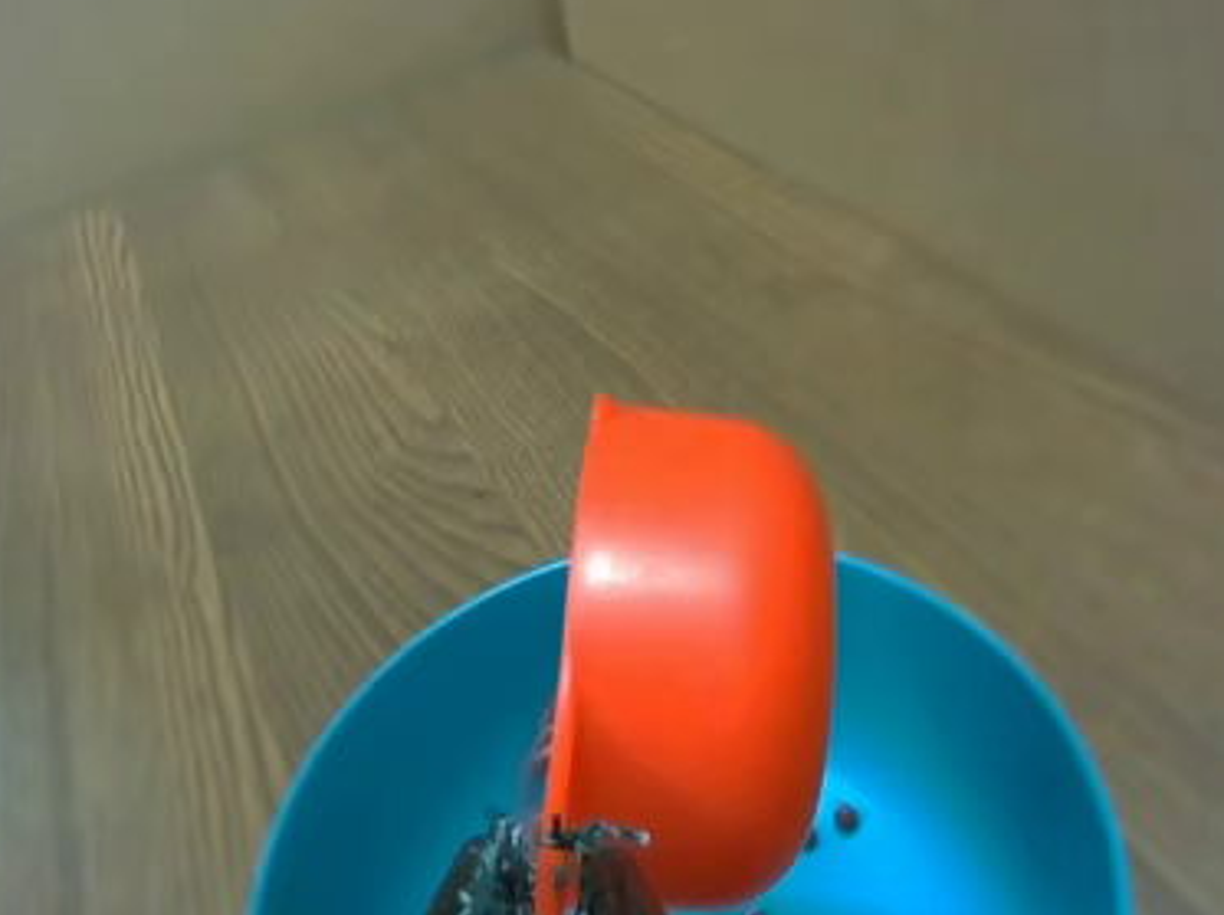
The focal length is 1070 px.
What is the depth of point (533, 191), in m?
0.687
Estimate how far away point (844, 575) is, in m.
0.248
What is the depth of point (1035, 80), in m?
0.417
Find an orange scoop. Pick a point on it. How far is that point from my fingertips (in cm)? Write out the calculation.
Where the fingertips would meet: pixel (573, 898), depth ≈ 9.5 cm
Orange scoop: pixel (697, 631), depth ≈ 11.7 cm
Ahead = object depth - fingertip depth = 11.7 - 9.5 = 2.2 cm
Right of the fingertips ≈ 1.4 cm
Down from the fingertips ≈ -2.1 cm
Total distance = √(ahead² + right² + down²) = √(2.2² + 1.4² + (-2.1)²) = 3.3 cm
